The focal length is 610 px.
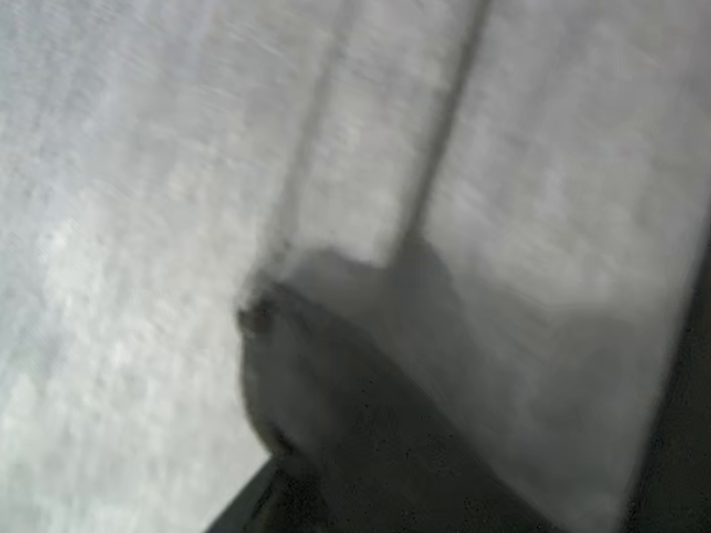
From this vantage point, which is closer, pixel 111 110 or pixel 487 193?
pixel 487 193

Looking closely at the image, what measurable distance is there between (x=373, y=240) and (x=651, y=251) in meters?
0.046

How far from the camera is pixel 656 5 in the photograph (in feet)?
0.275

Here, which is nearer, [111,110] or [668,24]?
[668,24]

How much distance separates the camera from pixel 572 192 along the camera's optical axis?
0.094m

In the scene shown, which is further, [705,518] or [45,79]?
[45,79]

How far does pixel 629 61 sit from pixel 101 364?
0.331ft

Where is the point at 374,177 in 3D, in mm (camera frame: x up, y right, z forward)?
(14, 4, 103)

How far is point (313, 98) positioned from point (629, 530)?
0.081 meters

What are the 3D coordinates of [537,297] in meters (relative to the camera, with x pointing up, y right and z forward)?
(-0.005, 0.030, 0.099)

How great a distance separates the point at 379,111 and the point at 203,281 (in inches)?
1.62

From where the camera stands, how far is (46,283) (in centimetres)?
12.5

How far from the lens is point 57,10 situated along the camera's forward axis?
0.398 ft

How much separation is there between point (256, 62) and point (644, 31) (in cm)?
6.5

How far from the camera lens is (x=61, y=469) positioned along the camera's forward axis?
0.126 m

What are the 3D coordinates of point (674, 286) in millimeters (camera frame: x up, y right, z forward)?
(-3, 51, 91)

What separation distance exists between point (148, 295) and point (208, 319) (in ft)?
0.037

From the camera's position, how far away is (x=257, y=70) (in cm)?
10.8

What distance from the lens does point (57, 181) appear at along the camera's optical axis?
12.4 centimetres

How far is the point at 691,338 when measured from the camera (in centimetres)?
9.1

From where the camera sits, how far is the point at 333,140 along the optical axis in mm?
103
